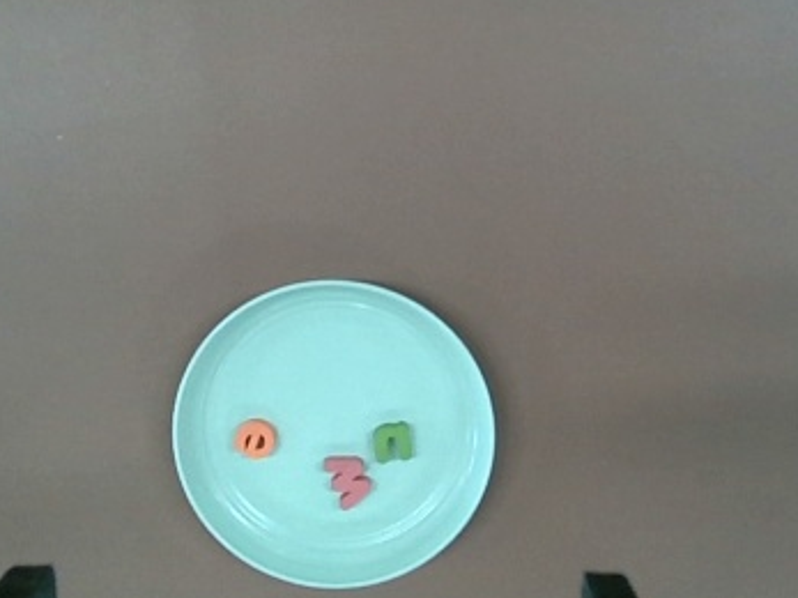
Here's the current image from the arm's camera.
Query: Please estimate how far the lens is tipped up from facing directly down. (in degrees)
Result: around 11°
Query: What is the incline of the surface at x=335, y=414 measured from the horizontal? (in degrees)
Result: around 0°
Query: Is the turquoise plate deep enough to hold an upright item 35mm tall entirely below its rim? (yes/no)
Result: no
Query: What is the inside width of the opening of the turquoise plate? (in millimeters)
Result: around 188mm
